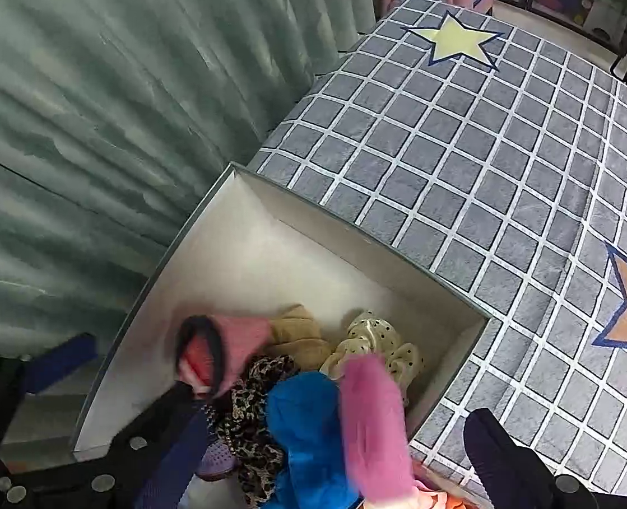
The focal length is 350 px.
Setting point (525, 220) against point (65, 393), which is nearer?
point (525, 220)

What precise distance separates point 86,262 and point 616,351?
80.3cm

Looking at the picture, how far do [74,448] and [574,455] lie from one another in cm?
43.6

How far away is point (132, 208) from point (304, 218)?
557mm

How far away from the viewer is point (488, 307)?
25.8 cm

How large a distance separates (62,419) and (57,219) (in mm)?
516

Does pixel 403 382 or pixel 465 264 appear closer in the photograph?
pixel 403 382

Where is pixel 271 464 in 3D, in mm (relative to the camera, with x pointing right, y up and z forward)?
(-28, -130, 186)

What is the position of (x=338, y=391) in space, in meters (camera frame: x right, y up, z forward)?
(0.013, -0.072, 0.172)

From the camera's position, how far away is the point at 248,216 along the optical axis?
0.966 ft

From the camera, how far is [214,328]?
0.227 meters

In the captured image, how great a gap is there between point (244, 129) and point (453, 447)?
850 mm

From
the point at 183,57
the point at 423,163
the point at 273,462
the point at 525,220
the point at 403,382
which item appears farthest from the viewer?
the point at 183,57

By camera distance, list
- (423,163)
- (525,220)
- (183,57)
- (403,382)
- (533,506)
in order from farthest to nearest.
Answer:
(183,57)
(423,163)
(525,220)
(403,382)
(533,506)

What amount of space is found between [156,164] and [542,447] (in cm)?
79.1

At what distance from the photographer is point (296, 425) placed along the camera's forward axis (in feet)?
0.548

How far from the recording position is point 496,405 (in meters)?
0.230

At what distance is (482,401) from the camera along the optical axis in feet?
0.769

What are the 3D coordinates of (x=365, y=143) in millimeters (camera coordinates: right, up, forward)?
(49, 112, 331)

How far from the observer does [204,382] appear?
220mm

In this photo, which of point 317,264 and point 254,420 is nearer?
point 254,420

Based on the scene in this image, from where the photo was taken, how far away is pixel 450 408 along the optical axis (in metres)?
0.240

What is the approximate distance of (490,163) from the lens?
0.295 meters
